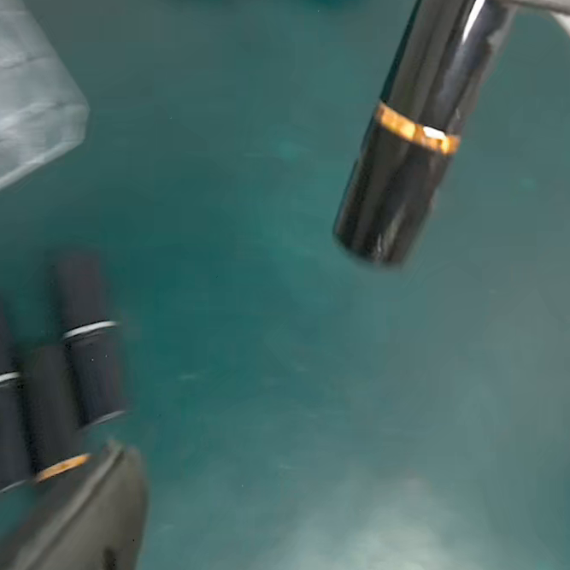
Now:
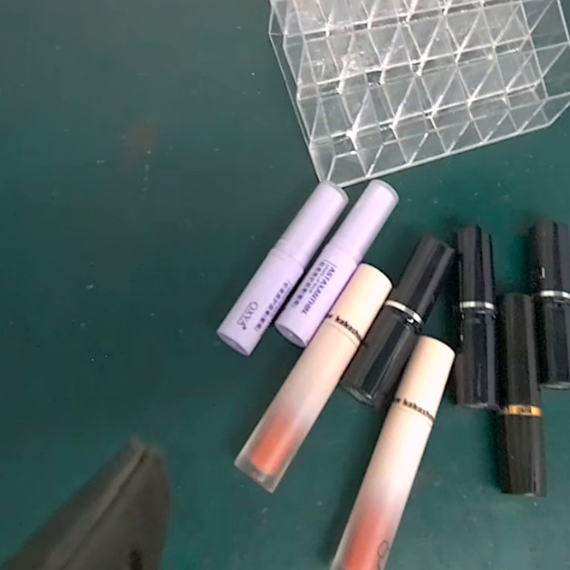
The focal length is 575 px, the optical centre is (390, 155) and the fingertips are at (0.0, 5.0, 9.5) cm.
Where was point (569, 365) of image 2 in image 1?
[114, 393]
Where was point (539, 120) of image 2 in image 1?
[61, 140]
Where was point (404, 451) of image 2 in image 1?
out of view
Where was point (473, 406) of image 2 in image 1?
[6, 489]
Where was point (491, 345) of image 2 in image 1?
[11, 418]
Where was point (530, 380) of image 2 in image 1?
[65, 433]
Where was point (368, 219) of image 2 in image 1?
out of view
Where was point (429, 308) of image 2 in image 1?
out of view
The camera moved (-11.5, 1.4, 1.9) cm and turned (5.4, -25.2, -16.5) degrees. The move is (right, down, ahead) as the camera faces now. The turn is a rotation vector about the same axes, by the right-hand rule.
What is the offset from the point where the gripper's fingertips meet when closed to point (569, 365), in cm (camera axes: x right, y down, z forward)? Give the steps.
In image 1: (114, 393)
Lens distortion: small
Corrected for the turn = (114, 393) rotated by (-5.4, 25.2, 16.5) degrees = (321, 378)
Disparity in x = 321 - 569 = -248 px
Pixels from centre = 321 - 390 = -69 px
Depth = (focal length * move right - pixels from centre * move ahead) / disparity = (575 * (-11.5) - (-69) * 1.9) / (-248) = (-6612.5 - (-131.1)) / (-248) = -6481.4 / (-248) = 26.1 cm
Right of the camera ~ 8.1 cm
Down from the camera ~ 9.0 cm
From the fingertips = (right, down, depth) - fingertips = (8.1, 9.0, 26.1) - (0.0, 5.0, 9.5) = (8.1, 4.0, 16.6) cm
Between the fingers? no
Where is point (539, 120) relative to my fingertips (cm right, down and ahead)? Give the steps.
In image 1: (61, 140)
Lens distortion: small
Corrected for the turn = (61, 140) rotated by (-5.4, 25.2, 16.5) degrees = (349, 146)
Disparity in x = 349 - 539 = -190 px
Pixels from centre = 349 - 390 = -41 px
Depth = (focal length * move right - pixels from centre * move ahead) / disparity = (575 * (-11.5) - (-41) * 1.9) / (-190) = (-6612.5 - (-77.9)) / (-190) = -6534.6 / (-190) = 34.4 cm
Right of the camera ~ 8.9 cm
Down from the camera ~ -1.9 cm
From the fingertips = (right, down, depth) - fingertips = (8.9, -1.9, 34.4) - (0.0, 5.0, 9.5) = (8.9, -6.9, 24.9) cm
Between the fingers? no
